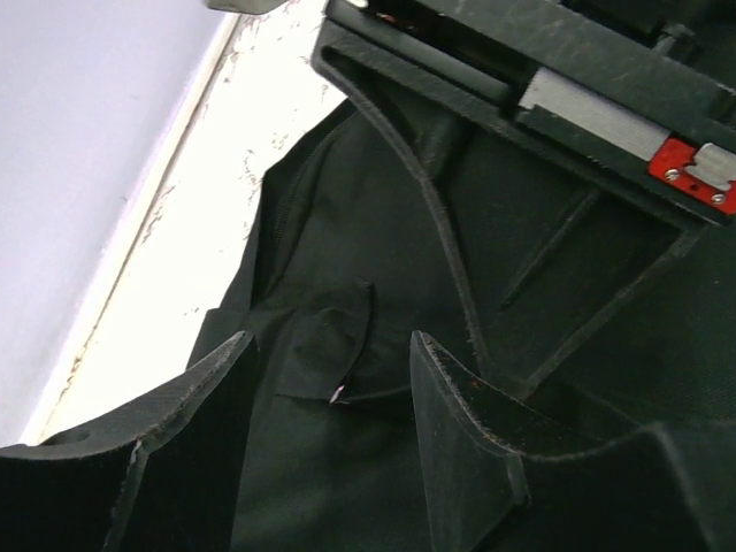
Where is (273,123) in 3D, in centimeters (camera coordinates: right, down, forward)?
(-8.0, -12.8, 41.6)

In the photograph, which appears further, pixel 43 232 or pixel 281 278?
pixel 43 232

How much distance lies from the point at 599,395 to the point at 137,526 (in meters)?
0.17

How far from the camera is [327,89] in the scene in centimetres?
40.5

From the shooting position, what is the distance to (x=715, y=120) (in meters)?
0.10

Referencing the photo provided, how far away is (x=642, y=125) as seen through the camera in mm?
101

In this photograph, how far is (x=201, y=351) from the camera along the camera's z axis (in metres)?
0.26

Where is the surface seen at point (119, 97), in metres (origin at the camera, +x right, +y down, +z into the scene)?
(-0.213, -0.153, 0.419)

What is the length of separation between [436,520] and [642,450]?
0.08m

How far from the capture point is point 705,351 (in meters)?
0.18

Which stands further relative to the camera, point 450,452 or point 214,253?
point 214,253

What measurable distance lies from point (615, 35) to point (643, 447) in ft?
0.28

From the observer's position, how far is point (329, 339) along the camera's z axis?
8.44 inches

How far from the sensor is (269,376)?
0.22 m

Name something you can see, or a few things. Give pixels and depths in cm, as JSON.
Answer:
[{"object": "bag", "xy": [324, 483], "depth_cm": 19.4}]

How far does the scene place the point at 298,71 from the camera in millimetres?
432

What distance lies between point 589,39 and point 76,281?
415 millimetres

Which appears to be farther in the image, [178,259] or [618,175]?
[178,259]
